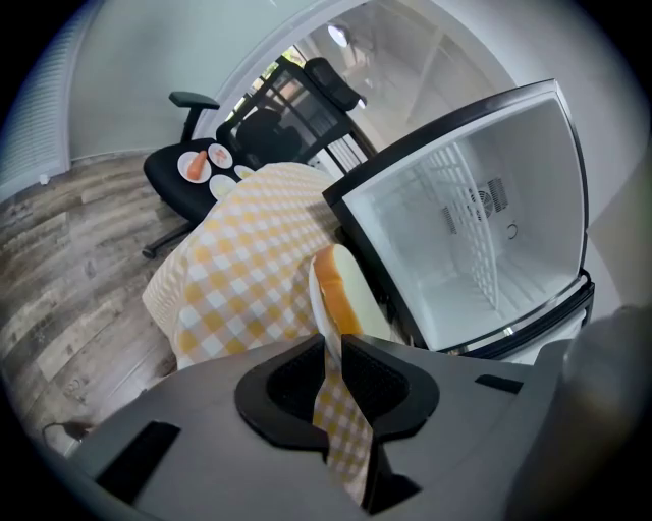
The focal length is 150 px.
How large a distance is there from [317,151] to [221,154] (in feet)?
1.559

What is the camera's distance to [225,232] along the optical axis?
0.110 meters

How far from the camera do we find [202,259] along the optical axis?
87 millimetres

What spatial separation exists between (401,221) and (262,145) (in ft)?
2.483

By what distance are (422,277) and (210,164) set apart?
2.705ft

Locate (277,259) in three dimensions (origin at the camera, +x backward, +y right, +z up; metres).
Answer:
(-0.141, -0.048, -0.001)

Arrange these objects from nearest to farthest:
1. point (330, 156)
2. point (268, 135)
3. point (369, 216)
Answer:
point (369, 216) → point (268, 135) → point (330, 156)

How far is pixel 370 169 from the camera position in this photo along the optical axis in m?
0.169

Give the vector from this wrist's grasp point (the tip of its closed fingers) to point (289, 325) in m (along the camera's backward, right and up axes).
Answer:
(-0.009, -0.040, -0.001)

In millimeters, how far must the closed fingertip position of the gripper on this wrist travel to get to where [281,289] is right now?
59

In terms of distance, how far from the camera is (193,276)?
0.078m

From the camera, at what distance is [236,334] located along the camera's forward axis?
3.31 inches

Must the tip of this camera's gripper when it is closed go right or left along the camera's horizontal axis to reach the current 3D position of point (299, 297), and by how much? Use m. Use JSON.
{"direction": "left", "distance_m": 0.036}

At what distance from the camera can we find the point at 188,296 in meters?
0.071

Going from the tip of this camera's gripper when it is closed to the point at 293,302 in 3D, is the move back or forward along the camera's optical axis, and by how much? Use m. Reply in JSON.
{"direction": "forward", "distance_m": 0.024}

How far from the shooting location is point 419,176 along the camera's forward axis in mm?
309

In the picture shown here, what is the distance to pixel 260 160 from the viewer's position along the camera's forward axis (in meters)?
0.668

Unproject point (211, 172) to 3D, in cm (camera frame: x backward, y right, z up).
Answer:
(-42.8, -41.8, 30.9)

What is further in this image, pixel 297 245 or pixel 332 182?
pixel 332 182

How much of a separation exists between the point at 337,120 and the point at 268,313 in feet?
3.145

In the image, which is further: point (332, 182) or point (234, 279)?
point (332, 182)

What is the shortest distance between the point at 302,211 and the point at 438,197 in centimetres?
33.4

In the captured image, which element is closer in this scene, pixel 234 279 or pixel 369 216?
pixel 234 279

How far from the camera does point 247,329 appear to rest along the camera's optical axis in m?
0.091

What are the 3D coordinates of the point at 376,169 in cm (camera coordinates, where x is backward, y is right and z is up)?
(-16.6, 5.8, 10.8)

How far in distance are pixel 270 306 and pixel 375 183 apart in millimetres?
179

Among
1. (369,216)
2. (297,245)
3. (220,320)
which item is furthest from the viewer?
(369,216)
